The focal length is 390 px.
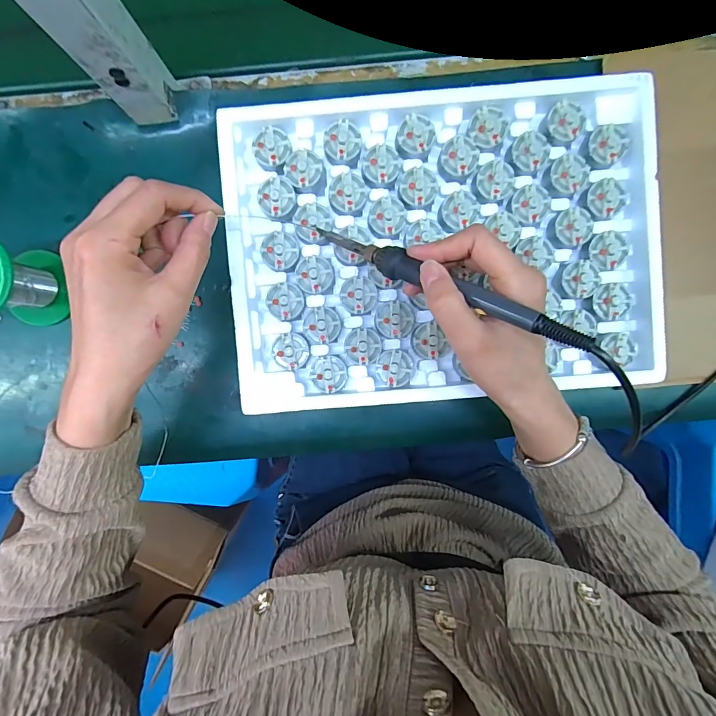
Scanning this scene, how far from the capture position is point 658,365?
314mm

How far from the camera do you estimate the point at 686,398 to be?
1.191ft

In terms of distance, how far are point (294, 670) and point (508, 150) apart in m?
0.39

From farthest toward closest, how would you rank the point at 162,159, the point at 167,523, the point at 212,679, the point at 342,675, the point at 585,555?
the point at 167,523
the point at 162,159
the point at 585,555
the point at 212,679
the point at 342,675

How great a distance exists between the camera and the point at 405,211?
0.32m

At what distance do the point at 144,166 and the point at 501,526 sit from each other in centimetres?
51.1

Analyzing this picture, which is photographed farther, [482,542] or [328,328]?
[482,542]

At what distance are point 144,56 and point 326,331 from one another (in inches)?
9.87

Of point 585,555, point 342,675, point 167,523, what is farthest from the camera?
point 167,523

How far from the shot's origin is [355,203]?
320 millimetres

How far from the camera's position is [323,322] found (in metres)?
0.32

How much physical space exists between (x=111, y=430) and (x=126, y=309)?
79mm

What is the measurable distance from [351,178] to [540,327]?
19.5cm

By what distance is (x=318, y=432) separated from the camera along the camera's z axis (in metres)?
0.37

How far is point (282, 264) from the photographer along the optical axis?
323 mm

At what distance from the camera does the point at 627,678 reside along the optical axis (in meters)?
0.18

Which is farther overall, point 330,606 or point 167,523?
point 167,523

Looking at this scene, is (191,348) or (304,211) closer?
(304,211)

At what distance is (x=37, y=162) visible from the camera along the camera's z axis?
1.180ft

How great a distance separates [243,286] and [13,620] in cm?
27.2

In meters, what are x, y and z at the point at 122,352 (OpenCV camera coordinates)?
(-0.136, -0.003, 0.226)

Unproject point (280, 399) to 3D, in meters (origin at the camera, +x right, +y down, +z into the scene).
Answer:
(-0.065, 0.035, 0.324)

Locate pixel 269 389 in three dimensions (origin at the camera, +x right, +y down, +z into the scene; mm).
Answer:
(-74, 26, 324)
